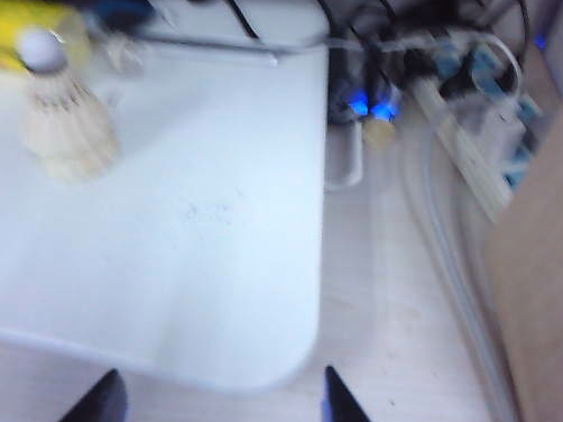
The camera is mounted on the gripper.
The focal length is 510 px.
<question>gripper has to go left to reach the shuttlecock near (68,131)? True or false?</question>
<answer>true</answer>
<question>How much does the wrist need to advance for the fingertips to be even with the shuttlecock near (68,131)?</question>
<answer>26.6 centimetres</answer>
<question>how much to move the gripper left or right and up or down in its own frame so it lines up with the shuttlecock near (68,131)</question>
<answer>left 14.6 centimetres, then down 8.4 centimetres</answer>
